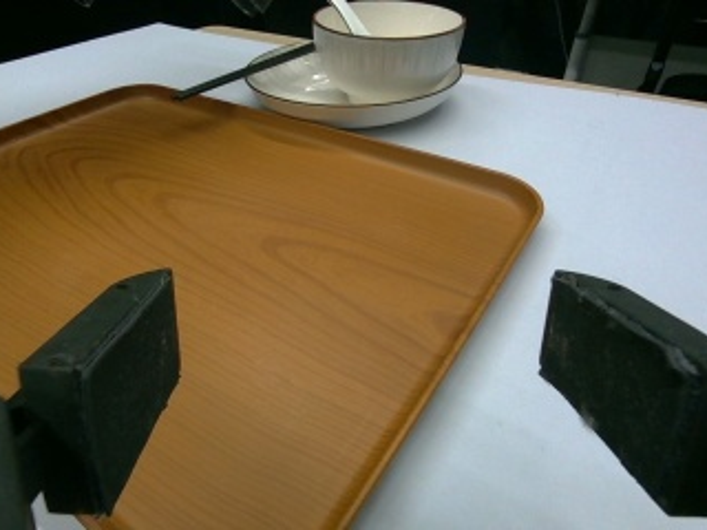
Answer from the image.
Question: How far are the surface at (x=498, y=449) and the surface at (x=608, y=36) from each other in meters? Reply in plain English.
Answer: Best guess: 1.622 metres.

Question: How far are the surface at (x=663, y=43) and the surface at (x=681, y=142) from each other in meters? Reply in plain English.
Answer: Best guess: 0.751 metres.

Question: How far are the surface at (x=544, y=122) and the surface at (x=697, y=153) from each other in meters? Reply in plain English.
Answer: Best guess: 0.104 metres.

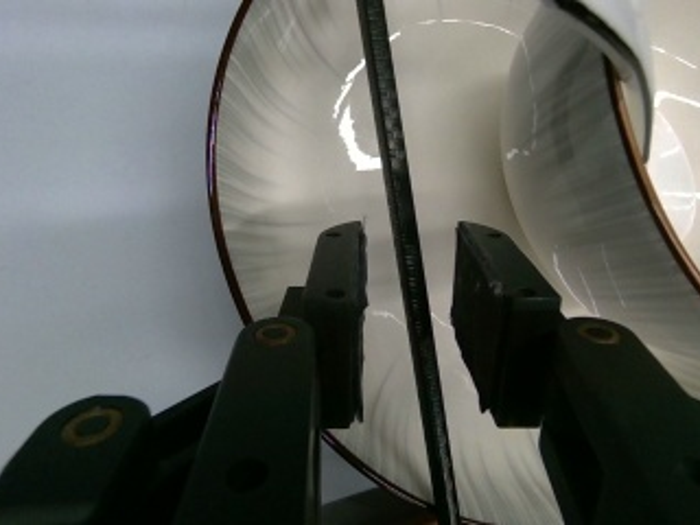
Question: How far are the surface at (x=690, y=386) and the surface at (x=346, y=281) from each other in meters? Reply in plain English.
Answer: Best guess: 0.128 metres.

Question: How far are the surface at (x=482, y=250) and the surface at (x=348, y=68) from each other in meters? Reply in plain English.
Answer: Best guess: 0.078 metres.

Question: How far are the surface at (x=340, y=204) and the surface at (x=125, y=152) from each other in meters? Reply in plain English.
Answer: Best guess: 0.058 metres.

